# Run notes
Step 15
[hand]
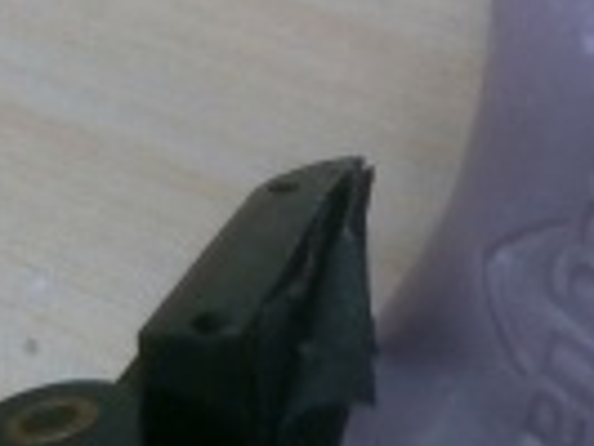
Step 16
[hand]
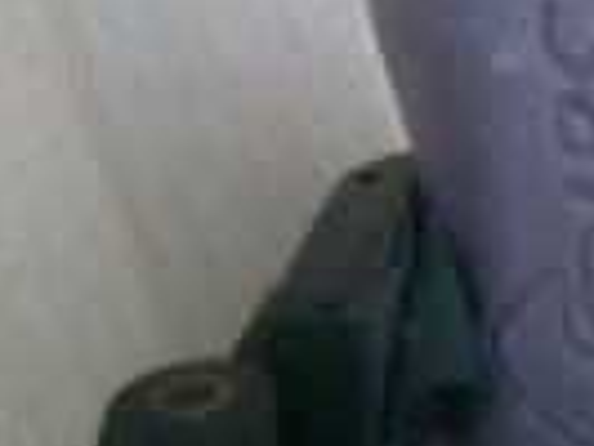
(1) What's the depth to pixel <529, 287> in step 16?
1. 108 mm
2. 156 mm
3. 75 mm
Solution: 3. 75 mm
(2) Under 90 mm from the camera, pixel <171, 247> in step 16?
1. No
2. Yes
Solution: 1. No
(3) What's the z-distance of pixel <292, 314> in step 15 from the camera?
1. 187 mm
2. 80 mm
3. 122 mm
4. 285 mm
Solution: 2. 80 mm
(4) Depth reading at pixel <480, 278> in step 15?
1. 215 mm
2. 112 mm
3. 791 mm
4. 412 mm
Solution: 2. 112 mm
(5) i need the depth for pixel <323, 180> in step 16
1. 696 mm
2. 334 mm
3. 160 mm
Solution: 3. 160 mm
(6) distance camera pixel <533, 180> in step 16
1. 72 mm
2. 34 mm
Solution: 1. 72 mm
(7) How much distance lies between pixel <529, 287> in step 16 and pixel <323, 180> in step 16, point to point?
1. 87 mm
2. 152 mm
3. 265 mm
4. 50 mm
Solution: 1. 87 mm
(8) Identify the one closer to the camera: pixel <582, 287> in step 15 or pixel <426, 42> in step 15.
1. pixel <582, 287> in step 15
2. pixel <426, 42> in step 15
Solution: 1. pixel <582, 287> in step 15
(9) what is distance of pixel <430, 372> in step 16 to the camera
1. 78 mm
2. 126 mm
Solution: 1. 78 mm
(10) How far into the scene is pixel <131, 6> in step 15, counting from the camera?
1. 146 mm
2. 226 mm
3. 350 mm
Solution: 1. 146 mm
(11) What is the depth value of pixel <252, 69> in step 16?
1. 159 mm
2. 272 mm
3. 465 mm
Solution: 1. 159 mm
